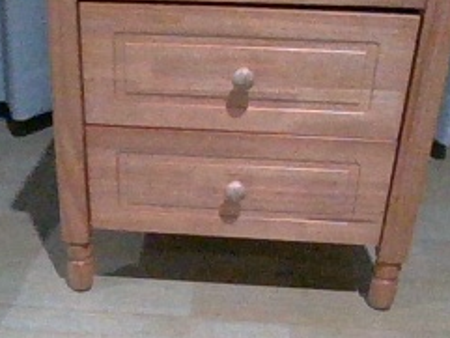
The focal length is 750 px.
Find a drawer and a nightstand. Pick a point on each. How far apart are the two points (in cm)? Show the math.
Drawer: pixel (163, 64), depth ~ 81.5 cm
Nightstand: pixel (251, 42), depth ~ 79.4 cm
Offset across the image ~ 9.6 cm
Depth offset = 81.5 - 79.4 = 2.1 cm
Straight-line distance = sqrt(offset across the image**2 + depth offset**2) = sqrt(9.6**2 + 2.1**2) = 9.8 cm
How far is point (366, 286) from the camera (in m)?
1.023
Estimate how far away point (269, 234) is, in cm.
90.0
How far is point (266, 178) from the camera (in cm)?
86.7
